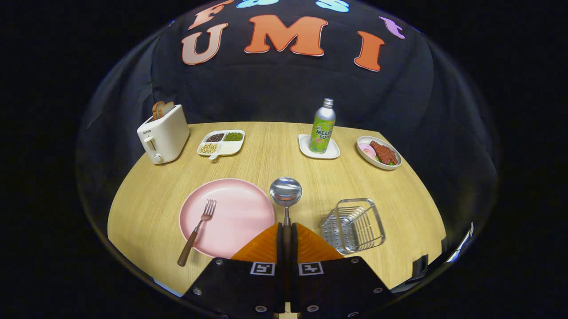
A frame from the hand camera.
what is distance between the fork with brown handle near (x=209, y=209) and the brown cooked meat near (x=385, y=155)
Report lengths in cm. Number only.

56.1

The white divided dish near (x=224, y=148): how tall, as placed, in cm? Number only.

1.7

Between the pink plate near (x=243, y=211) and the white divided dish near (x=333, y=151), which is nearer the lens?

pink plate

